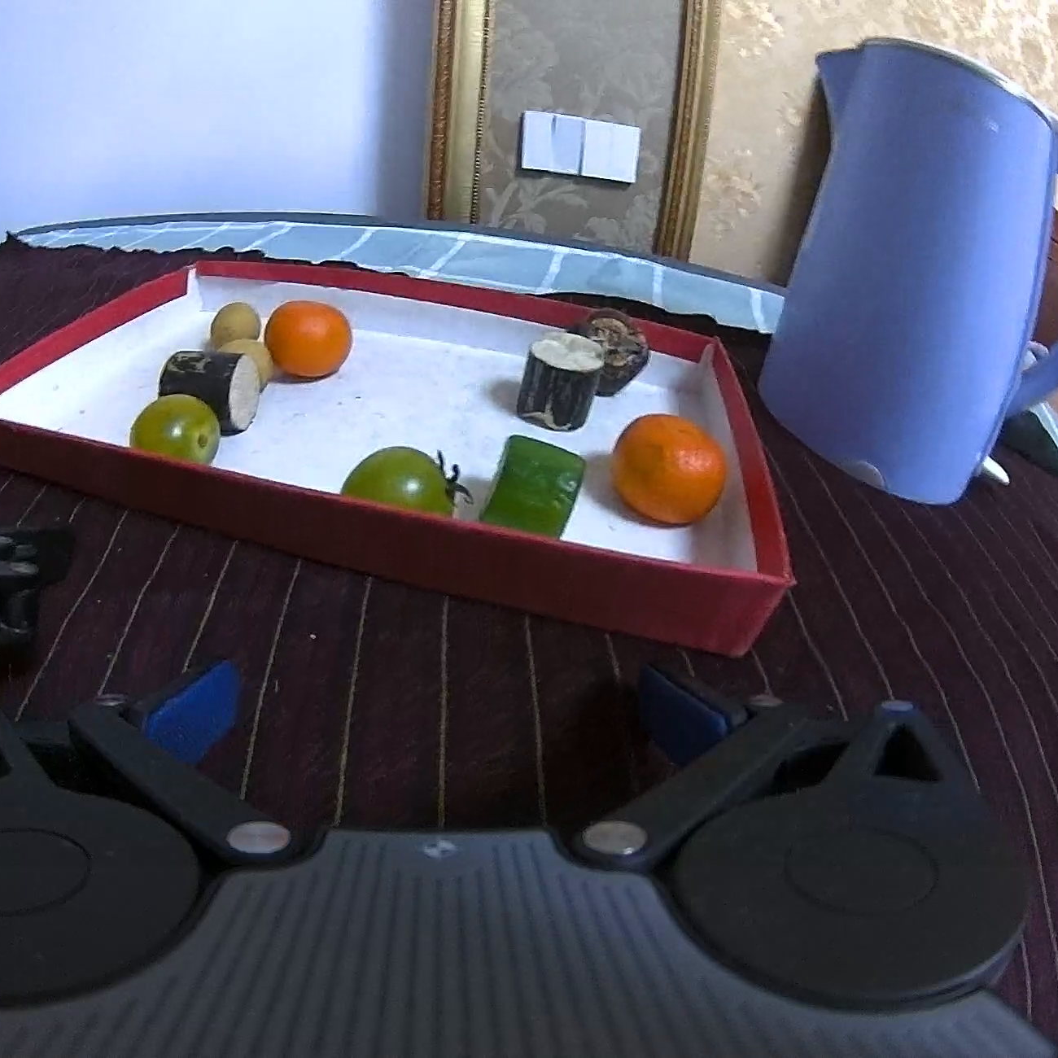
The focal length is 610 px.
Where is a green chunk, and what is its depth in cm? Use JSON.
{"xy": [531, 485], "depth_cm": 18.3}
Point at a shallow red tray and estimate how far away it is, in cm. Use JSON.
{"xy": [375, 562], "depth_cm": 18.1}
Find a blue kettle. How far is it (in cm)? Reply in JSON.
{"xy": [929, 310], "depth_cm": 20.2}
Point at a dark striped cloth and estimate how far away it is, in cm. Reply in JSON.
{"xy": [904, 652], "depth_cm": 16.4}
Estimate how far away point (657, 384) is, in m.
0.30
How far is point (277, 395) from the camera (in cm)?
27.3
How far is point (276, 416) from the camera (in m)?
0.26
